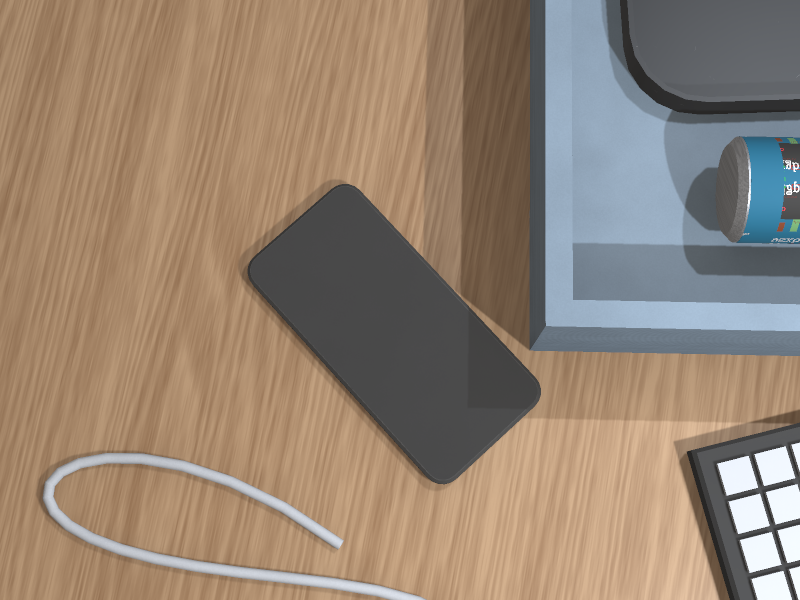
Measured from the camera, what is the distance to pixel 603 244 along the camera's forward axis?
25.40 inches

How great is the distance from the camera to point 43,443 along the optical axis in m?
0.630

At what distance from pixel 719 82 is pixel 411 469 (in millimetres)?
261

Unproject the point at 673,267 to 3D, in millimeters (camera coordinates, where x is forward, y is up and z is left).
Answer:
(643, 17, -142)

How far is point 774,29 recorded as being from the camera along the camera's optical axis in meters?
0.664

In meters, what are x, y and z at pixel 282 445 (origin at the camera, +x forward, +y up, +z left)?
(0.629, -0.074, 0.060)

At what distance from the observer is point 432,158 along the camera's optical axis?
0.657 metres

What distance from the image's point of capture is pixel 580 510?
0.623m

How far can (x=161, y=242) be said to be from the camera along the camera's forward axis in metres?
0.650

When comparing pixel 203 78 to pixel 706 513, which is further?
pixel 203 78

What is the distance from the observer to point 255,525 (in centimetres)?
62.2

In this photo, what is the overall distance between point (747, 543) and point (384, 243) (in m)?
0.233

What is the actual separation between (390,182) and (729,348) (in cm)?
19.3

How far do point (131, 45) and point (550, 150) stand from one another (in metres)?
0.243

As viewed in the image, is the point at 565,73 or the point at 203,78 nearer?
the point at 565,73

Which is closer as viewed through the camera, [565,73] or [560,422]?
[565,73]

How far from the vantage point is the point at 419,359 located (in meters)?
0.629
